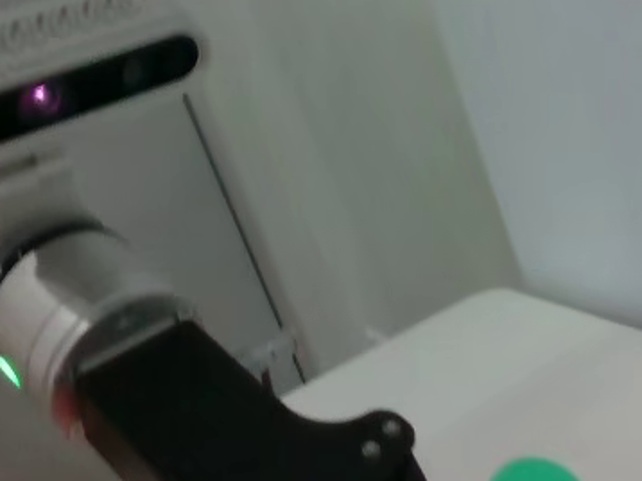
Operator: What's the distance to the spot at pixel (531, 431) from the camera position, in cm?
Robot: The depth is 68.3 centimetres.
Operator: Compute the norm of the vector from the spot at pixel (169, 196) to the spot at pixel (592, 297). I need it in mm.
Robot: About 1059 millimetres, straight-line.
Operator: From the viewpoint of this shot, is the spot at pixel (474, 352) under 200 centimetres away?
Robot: yep
